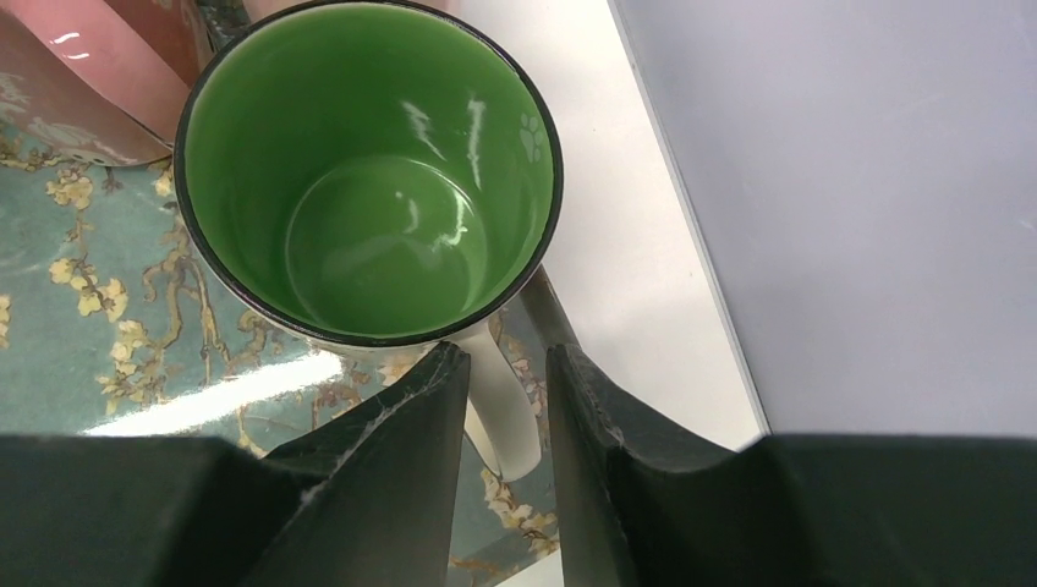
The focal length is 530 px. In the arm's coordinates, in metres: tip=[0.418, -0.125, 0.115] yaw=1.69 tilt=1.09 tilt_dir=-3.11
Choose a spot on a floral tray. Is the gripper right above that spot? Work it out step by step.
Floral tray: at (73, 281)
Spot straight below the gripper: (503, 356)
Offset right in the image ≈ -0.171 m
Offset up in the image ≈ 0.037 m
Image right, in the arm's axes = (cos(yaw), sin(yaw)) = (cos(1.69), sin(1.69)) = (-0.119, 0.993)
Image up, in the arm's axes = (-sin(yaw), cos(yaw)) = (-0.993, -0.119)
Move = offset right × image right + offset up × image up = -0.171 × (-0.119, 0.993) + 0.037 × (-0.993, -0.119) = (-0.016, -0.174) m
Target = tip + move = (0.418, -0.125) + (-0.016, -0.174) = (0.402, -0.299) m
Length of the move = √((-0.016)² + (-0.174)²) = 0.175 m
Lined up (within 0.02 m)? 0.175 ≥ 0.02, so no
